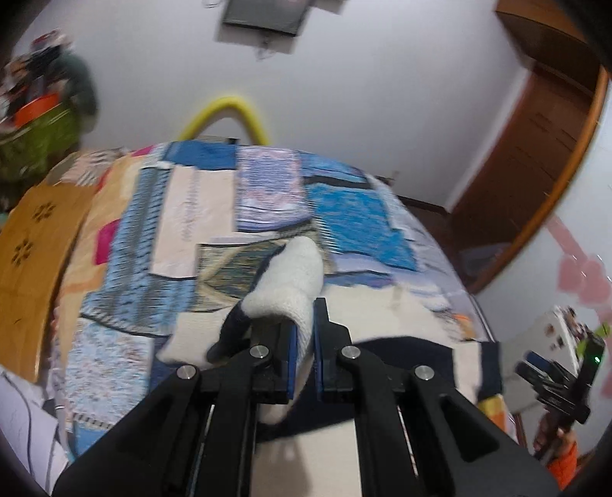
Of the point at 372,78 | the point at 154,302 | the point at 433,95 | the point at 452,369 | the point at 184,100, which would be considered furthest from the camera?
the point at 433,95

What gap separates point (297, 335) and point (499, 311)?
1539 mm

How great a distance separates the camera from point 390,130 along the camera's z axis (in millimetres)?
1414

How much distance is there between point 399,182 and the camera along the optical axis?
5.918 feet

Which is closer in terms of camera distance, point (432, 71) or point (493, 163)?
point (432, 71)

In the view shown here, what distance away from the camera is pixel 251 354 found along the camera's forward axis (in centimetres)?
7.6

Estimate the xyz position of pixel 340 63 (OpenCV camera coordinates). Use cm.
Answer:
(19.3, -103.0, 101.2)

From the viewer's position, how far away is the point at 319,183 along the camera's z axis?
0.603m

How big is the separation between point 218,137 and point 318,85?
64.6cm

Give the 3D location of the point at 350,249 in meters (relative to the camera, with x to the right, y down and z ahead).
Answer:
(0.084, 0.001, 0.440)

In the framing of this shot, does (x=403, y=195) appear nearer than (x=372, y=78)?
No

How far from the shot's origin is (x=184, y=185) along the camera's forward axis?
1.536ft

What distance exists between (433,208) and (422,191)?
288 millimetres

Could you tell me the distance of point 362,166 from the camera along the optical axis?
5.280ft

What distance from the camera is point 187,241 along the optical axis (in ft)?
1.385

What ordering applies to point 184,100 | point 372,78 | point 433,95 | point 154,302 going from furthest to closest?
point 433,95
point 372,78
point 184,100
point 154,302

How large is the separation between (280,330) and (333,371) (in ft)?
0.095

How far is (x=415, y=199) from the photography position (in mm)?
1994

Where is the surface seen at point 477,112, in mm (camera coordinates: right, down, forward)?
(1417, -1122, 1326)

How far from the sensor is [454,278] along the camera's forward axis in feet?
1.953

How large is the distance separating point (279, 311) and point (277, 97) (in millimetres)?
1338

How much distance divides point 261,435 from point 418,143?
6.215 feet

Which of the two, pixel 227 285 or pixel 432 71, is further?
pixel 432 71
